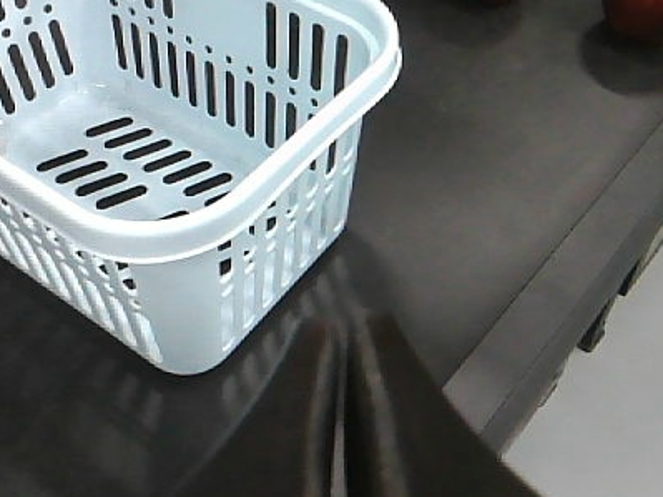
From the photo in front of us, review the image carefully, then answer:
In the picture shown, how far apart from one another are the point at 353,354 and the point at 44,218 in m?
0.25

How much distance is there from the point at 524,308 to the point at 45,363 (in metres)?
0.25

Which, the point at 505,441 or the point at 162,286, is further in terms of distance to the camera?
the point at 505,441

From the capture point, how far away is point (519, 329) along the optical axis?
0.39 m

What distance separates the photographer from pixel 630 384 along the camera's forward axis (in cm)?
123.8

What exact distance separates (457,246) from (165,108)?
0.723ft

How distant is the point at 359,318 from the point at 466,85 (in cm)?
21.8

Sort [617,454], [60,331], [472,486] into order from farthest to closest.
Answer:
[617,454]
[60,331]
[472,486]

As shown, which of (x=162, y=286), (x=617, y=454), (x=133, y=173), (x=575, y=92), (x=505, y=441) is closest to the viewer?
(x=162, y=286)

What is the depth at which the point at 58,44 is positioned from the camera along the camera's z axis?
54.9 cm

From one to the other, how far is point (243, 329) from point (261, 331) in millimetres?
24

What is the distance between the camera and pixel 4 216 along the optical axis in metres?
0.40

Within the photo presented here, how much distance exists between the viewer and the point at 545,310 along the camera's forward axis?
39.3cm

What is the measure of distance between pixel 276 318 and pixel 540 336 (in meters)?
0.15

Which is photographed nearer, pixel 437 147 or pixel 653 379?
pixel 437 147

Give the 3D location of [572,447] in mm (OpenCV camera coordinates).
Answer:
(336, 277, 1177)

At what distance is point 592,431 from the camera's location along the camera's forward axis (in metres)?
1.19

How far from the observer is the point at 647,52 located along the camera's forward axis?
61.6cm

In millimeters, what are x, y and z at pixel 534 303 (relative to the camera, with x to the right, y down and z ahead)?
(97, 26, 395)

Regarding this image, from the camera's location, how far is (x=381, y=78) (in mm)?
376

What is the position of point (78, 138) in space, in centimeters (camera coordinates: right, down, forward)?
(-17.0, -7.4, 54.9)

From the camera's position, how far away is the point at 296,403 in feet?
0.30
